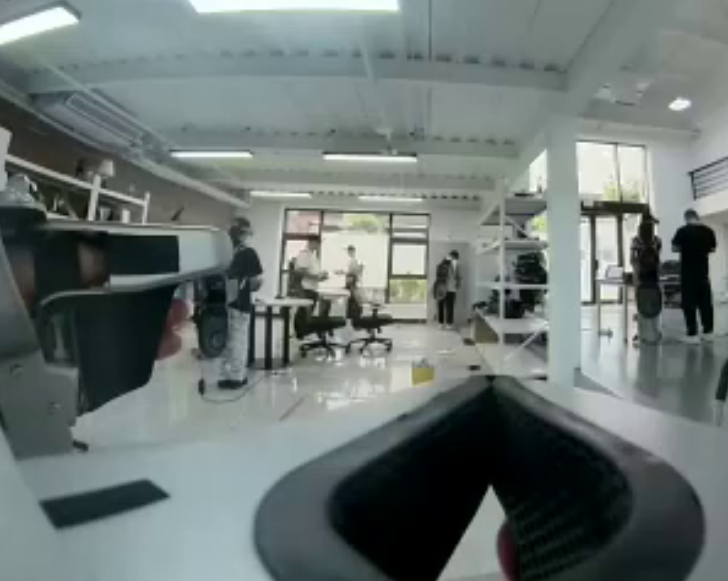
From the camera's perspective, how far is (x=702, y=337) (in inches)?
124.74

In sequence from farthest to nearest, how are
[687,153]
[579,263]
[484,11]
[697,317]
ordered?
[687,153]
[697,317]
[579,263]
[484,11]

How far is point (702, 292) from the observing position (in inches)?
119.88

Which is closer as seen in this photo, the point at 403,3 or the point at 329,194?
the point at 403,3

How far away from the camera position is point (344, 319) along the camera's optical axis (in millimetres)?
5252

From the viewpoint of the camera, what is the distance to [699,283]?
3.039 meters

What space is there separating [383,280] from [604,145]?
3.994 meters

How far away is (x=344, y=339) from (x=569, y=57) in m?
4.607

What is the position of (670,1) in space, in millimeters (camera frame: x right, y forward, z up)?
(1530, 1101, 1510)

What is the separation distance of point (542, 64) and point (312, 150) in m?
2.952

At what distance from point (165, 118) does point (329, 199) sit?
2429mm

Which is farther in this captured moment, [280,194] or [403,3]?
[280,194]

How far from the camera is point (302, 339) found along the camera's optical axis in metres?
5.199

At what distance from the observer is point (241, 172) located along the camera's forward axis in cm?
550.1

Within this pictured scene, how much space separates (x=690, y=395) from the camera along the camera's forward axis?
6.002ft

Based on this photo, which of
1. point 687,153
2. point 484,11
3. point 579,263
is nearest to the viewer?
point 484,11

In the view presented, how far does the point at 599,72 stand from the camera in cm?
194.0

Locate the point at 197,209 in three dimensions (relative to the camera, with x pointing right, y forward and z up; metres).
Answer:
(-2.628, 5.882, 1.144)

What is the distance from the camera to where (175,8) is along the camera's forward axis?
2308 millimetres

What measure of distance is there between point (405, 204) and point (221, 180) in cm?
281.0

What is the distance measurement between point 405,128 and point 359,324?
270.1 centimetres

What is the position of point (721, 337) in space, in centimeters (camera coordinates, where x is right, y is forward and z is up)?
(407.4, 313.2, -83.3)

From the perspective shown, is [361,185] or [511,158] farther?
[361,185]
